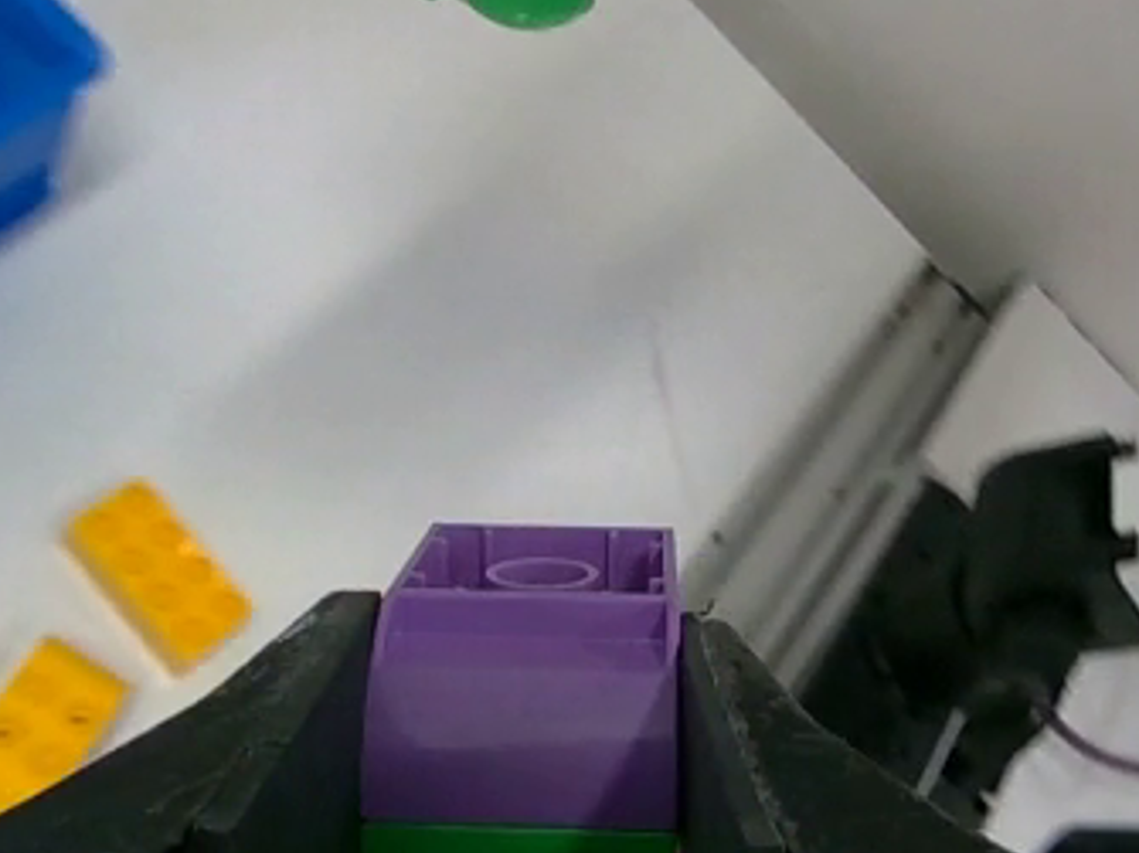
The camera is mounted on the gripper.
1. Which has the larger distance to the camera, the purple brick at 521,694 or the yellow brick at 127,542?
the yellow brick
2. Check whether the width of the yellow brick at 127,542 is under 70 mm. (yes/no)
yes
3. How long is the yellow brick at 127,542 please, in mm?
roughly 63 mm
